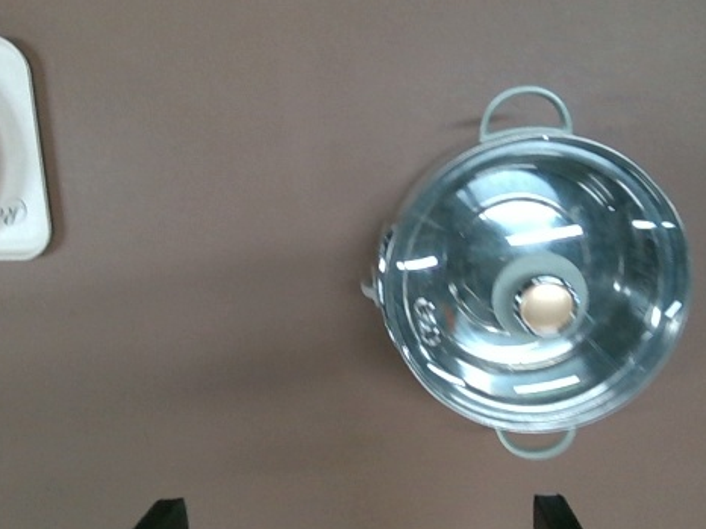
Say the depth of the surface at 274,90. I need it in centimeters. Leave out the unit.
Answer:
58.8
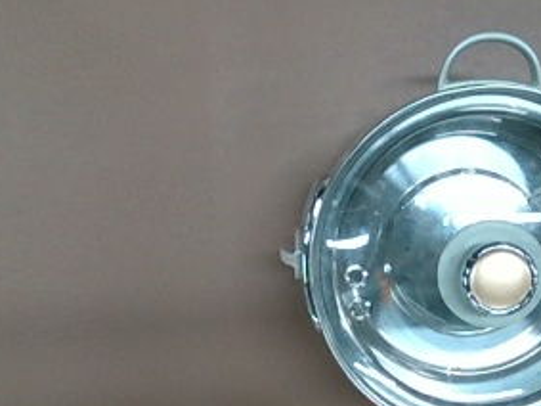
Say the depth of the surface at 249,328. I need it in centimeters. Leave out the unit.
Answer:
63.8
